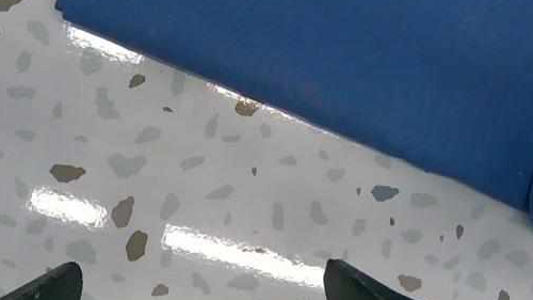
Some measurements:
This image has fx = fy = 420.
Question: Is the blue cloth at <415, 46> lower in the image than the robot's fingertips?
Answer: No.

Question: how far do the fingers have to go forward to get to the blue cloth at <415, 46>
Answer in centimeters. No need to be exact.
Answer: 16 cm.

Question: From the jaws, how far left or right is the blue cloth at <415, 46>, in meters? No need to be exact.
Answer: Right by 0.13 m.

